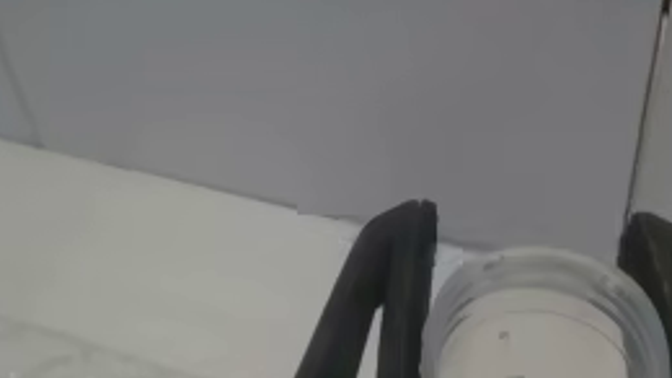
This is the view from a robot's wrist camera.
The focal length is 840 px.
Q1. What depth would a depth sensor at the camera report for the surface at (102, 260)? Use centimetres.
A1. about 52.4 cm

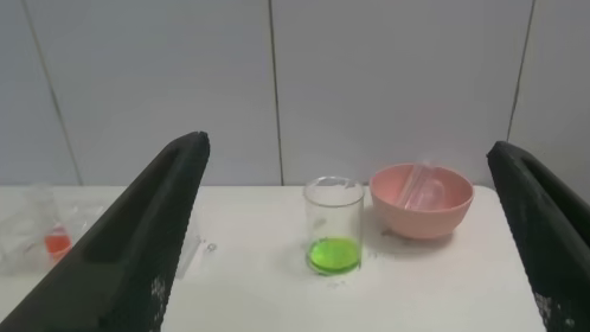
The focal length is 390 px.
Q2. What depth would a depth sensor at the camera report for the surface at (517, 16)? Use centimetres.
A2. about 56.6 cm

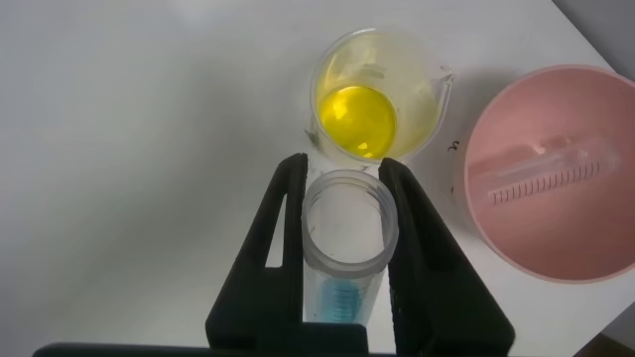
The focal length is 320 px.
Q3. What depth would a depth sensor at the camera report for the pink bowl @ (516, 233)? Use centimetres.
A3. about 26.4 cm

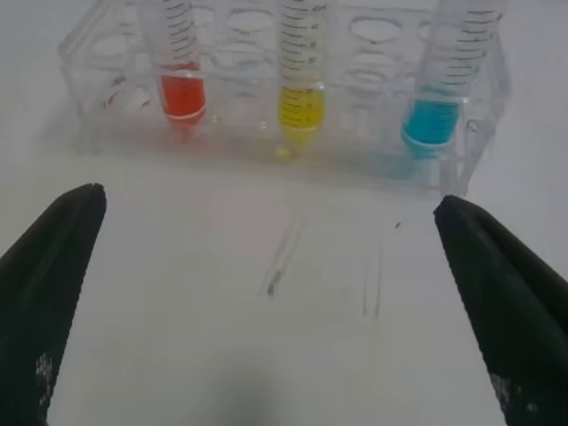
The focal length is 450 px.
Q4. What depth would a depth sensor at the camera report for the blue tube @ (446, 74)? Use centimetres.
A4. about 23.0 cm

